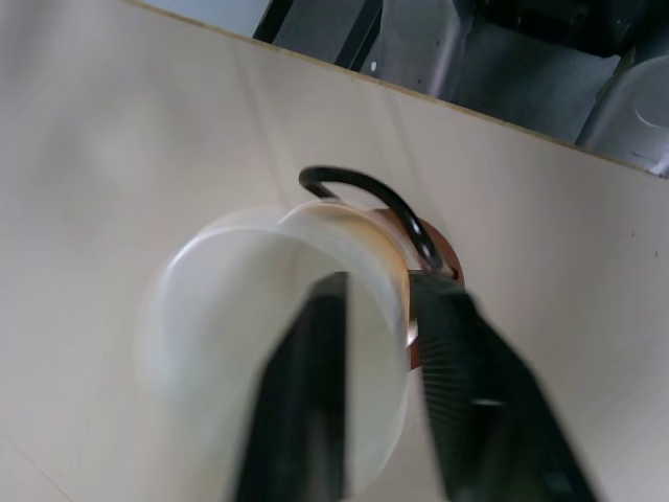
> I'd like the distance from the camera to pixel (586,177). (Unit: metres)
The depth is 0.237 m.
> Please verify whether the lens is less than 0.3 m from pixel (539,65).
No
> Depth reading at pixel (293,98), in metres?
It's about 0.290 m away.
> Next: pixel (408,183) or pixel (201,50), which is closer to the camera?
pixel (408,183)
